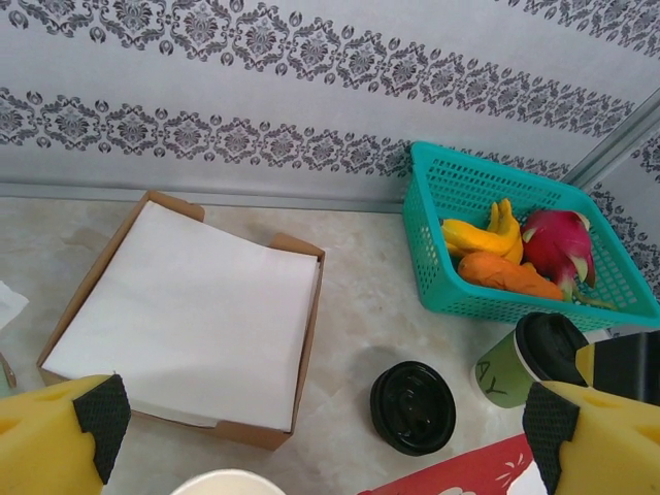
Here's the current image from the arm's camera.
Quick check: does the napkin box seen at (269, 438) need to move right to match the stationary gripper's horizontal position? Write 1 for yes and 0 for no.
1
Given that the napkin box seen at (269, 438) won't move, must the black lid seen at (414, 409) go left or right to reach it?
left
